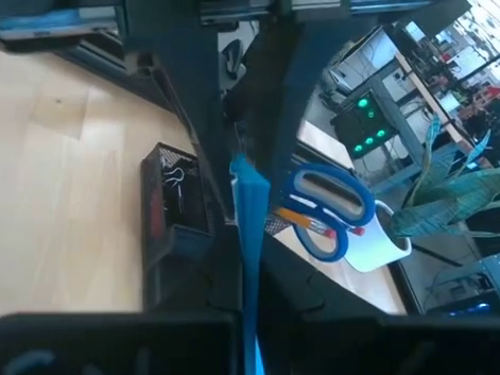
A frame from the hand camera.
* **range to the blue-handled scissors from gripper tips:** 16.7 centimeters.
